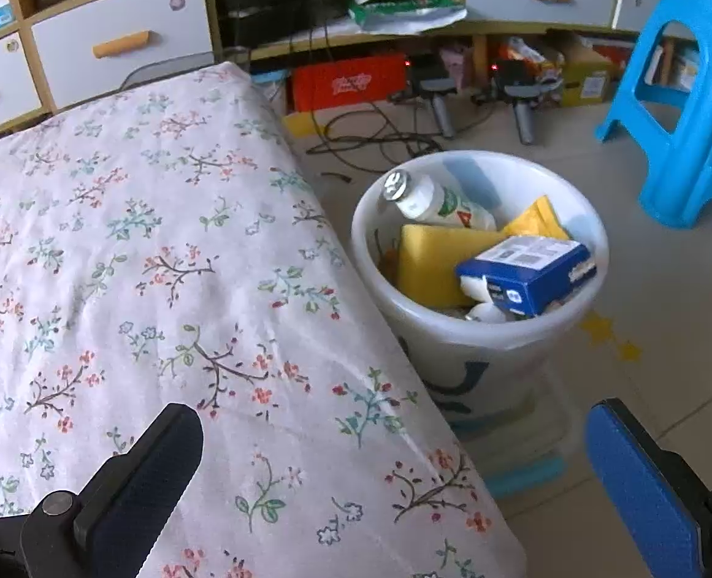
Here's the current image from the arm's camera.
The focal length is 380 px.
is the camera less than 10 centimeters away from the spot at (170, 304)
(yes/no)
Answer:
No
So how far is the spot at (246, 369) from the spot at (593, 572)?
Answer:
45.9 centimeters
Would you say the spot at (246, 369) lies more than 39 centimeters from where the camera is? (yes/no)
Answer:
No
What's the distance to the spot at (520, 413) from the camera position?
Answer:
37.8 centimeters
